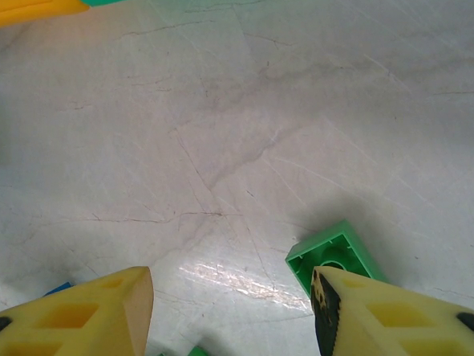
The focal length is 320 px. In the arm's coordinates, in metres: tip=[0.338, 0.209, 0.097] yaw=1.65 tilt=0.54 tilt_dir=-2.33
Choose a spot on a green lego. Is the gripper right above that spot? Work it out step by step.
Green lego: pixel (338, 247)
Where the gripper would land: (288, 218)
Offset right in the picture ≈ 0.027 m
Offset up in the picture ≈ -0.006 m
Picture right, in the arm's axes = (cos(yaw), sin(yaw)) = (cos(1.65), sin(1.65)) = (-0.079, 0.997)
Picture up, in the arm's axes = (-sin(yaw), cos(yaw)) = (-0.997, -0.079)
Move = offset right × picture right + offset up × picture up = 0.027 × (-0.079, 0.997) + (-0.006) × (-0.997, -0.079) = (0.004, 0.027) m
Target = tip + move = (0.338, 0.209) + (0.004, 0.027) = (0.342, 0.236) m
Distance to move = √(0.004² + 0.027²) = 0.027 m
Lined up (within 0.02 m)? 0.027 ≥ 0.02, so no
